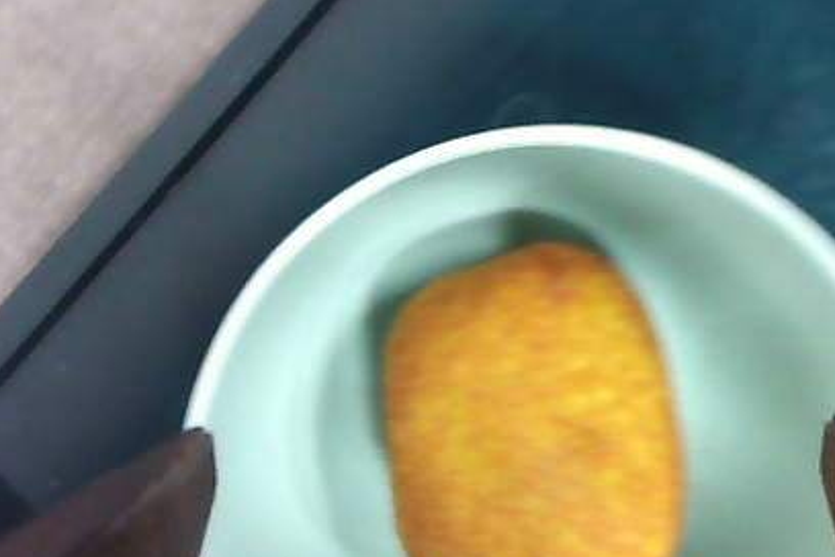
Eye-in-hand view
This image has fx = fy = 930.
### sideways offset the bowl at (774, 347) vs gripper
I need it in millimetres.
46 millimeters right

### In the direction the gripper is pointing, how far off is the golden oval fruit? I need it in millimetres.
32 millimeters

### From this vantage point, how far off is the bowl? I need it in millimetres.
173 millimeters

